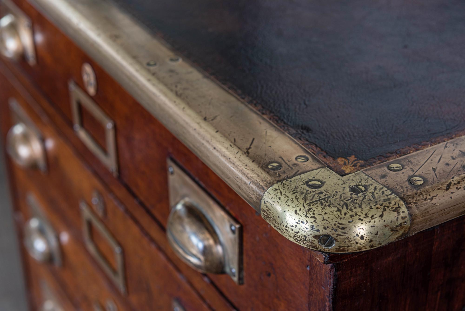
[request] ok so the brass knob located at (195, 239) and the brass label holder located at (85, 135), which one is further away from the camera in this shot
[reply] The brass label holder
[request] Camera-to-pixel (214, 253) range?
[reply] 37.3 cm
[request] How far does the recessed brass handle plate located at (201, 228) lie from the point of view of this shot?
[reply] 37.6 cm
